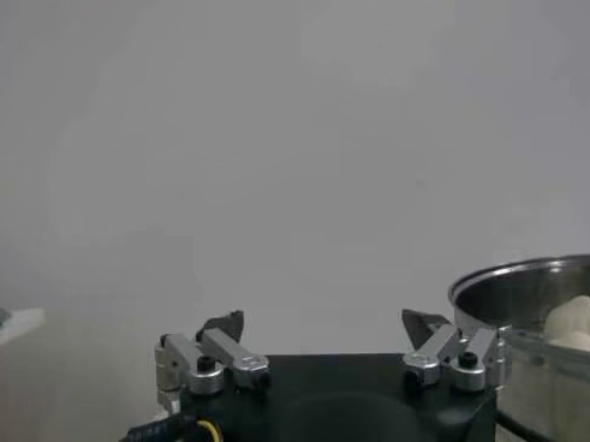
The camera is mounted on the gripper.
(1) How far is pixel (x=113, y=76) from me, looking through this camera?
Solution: 0.642 m.
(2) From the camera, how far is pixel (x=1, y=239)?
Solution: 0.676 m.
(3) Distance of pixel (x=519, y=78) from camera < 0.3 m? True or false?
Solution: False.
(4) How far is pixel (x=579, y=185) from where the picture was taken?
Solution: 0.618 m.
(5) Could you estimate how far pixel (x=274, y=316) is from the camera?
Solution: 0.663 m.
